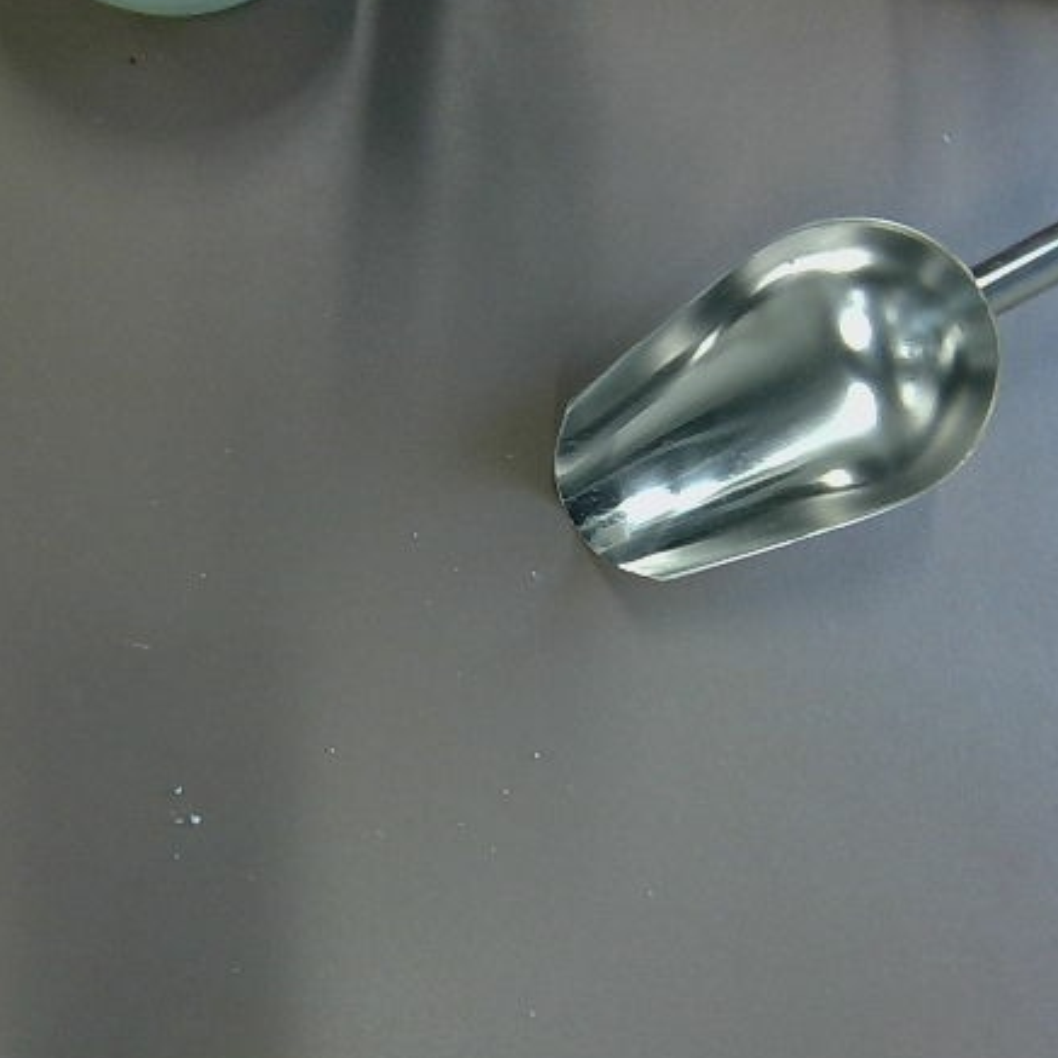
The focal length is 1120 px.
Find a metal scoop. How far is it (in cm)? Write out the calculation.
Position in the image: (821, 388)
Endpoints: (823, 223), (972, 447)
Apparent span = sqrt((972 - 823)^2 + (447 - 223)^2) = 269 px
True span ≈ 9.0 cm
Distance from the camera = focal length * true span / apparent span = 1120 * 9.0 / 269 = 37.5 cm
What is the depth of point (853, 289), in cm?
37.8
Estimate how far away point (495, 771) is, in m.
0.388
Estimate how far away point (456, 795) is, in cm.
38.7
